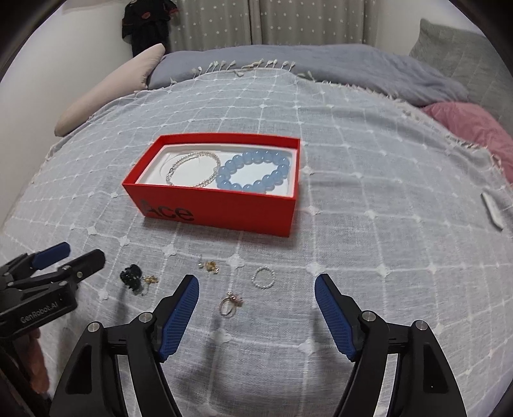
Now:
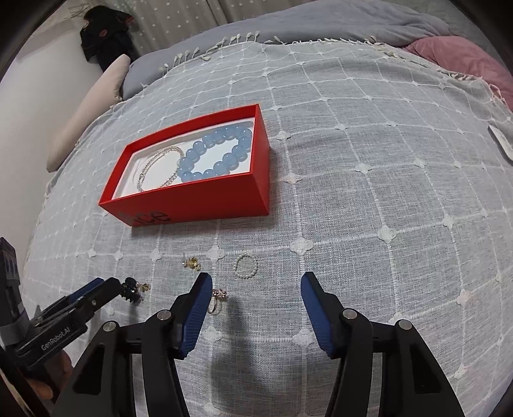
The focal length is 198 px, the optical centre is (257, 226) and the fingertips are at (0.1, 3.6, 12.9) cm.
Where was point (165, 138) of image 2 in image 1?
[202, 142]
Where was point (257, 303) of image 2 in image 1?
[270, 312]
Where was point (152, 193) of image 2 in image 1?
[185, 190]
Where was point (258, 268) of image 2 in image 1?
[275, 281]
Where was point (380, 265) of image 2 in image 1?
[375, 294]
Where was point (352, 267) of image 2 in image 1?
[354, 292]
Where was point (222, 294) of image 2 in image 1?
[238, 300]
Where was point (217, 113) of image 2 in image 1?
[261, 135]
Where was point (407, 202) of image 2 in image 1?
[402, 248]
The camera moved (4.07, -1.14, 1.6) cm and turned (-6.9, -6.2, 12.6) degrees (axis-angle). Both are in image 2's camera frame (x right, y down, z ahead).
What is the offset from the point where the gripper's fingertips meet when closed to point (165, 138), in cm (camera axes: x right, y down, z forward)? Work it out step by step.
Same point in image 1: (202, 142)
Lens distortion: too large to triangulate
Depth by eye ≈ 19.8 cm
Right of the camera ≈ -10.8 cm
Down from the camera ≈ -10.3 cm
Offset = (right, down, depth) − fingertips = (-10.8, -10.3, 19.8) − (0.1, 3.6, 12.9) = (-10.9, -13.9, 6.9) cm
Would the fingertips close on that exact spot? no
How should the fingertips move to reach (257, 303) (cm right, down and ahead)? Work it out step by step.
Same point in image 1: (270, 312)
Lens distortion: small
With the camera's turn undone = (270, 312) rotated by (6.9, 6.2, -12.6) degrees = (306, 279)
Disparity in x = 306 − 257 = 49 px
Pixels from centre = 306 − 257 = 49 px
Depth = (focal length × move right − pixels from centre × move ahead) ÷ disparity = (198 × 4.07 − 49 × 1.6) ÷ 49 = (805.86 − 78.4) ÷ 49 = 727.46 ÷ 49 = 14.8 cm
Right of the camera ≈ 0.0 cm
Down from the camera ≈ 6.1 cm
Offset = (right, down, depth) − fingertips = (0.0, 6.1, 14.8) − (0.1, 3.6, 12.9) = (-0.1, 2.5, 1.9) cm
Would the fingertips close on that exact spot? no
